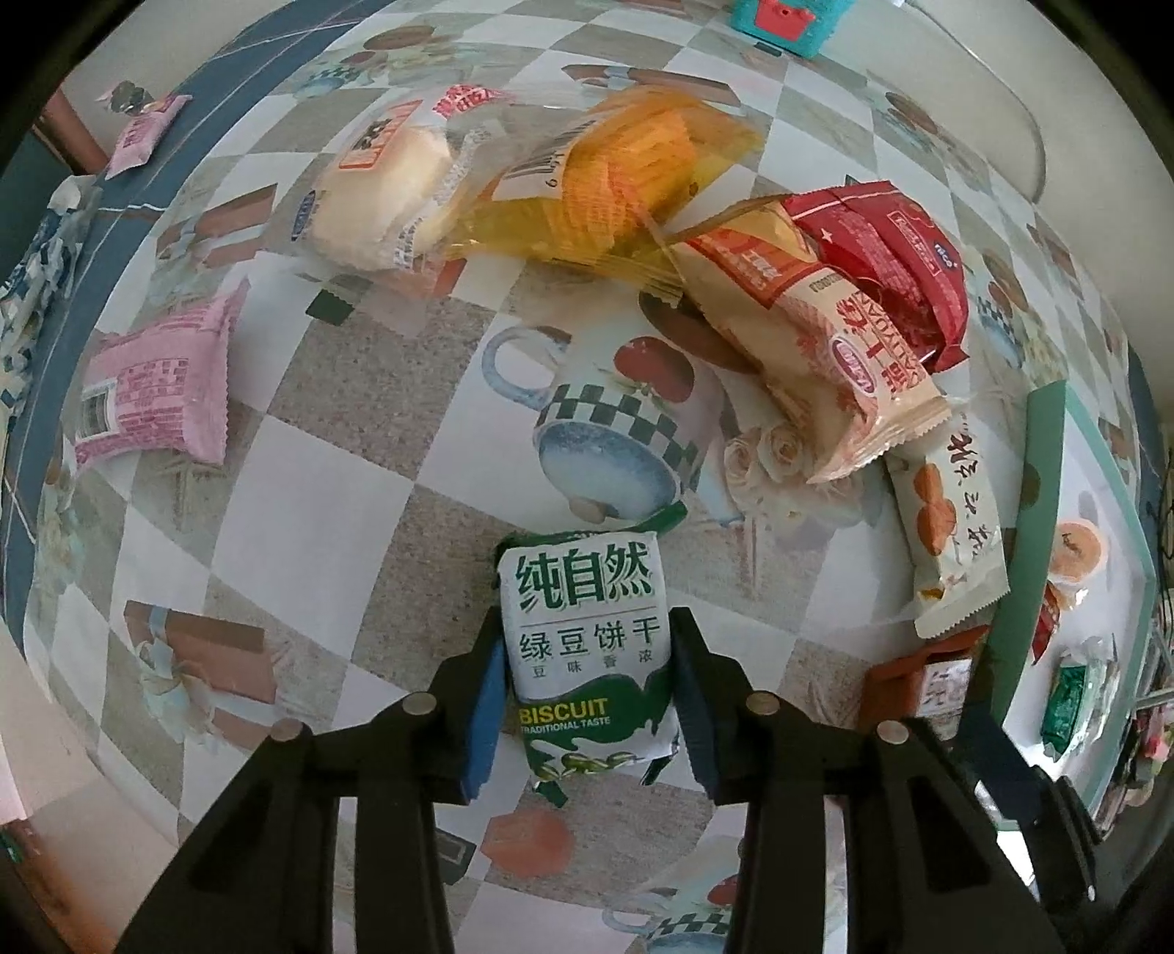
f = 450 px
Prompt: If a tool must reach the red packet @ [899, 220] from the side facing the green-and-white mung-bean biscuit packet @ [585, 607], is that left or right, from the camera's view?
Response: left

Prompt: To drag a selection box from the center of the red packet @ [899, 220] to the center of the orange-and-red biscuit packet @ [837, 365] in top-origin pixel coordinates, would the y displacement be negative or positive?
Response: positive

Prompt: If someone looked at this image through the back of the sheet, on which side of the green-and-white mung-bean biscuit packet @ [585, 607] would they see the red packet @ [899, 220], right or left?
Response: left

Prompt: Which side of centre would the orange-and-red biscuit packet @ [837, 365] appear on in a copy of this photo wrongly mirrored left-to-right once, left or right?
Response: left

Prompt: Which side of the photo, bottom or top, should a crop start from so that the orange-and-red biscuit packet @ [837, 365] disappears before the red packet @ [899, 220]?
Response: bottom

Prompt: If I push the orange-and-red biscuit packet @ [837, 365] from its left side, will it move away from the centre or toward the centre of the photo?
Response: away from the centre

